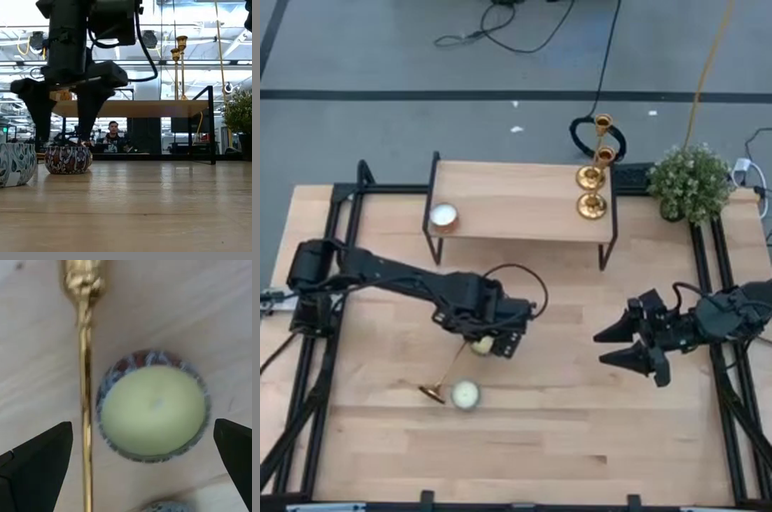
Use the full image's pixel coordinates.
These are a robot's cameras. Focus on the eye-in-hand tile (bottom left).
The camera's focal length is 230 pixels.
the patterned candle tin seen at [153, 411] depth along approach from the fingertips (mm) = 10
hand lateral shift for the patterned candle tin seen at [153, 411] (mm; use signs: + is right) = 7
